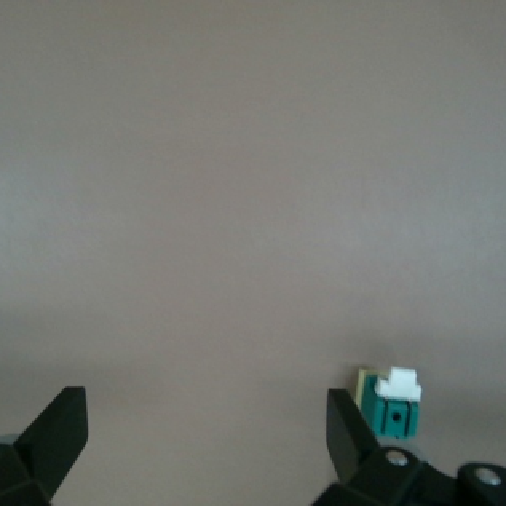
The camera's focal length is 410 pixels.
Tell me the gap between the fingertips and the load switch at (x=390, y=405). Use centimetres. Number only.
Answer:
26.1
